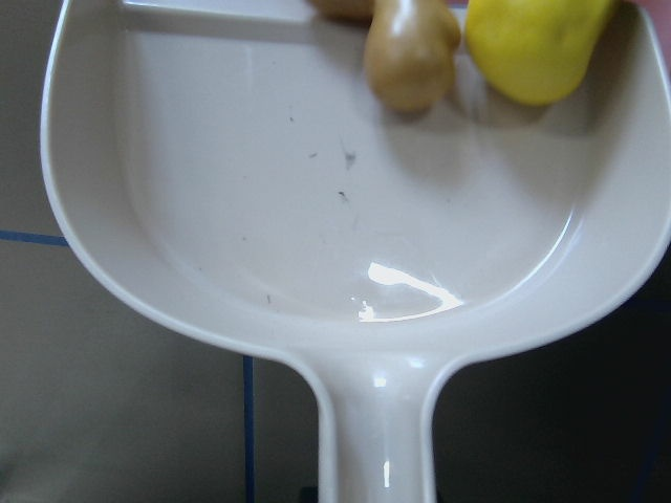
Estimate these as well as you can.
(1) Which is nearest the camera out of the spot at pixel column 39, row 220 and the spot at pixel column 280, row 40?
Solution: The spot at pixel column 280, row 40
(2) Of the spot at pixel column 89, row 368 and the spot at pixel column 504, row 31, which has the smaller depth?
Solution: The spot at pixel column 504, row 31
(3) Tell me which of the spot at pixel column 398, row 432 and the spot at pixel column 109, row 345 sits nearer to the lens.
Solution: The spot at pixel column 398, row 432
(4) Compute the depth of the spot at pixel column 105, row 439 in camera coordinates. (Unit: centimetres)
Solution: 58.9 centimeters
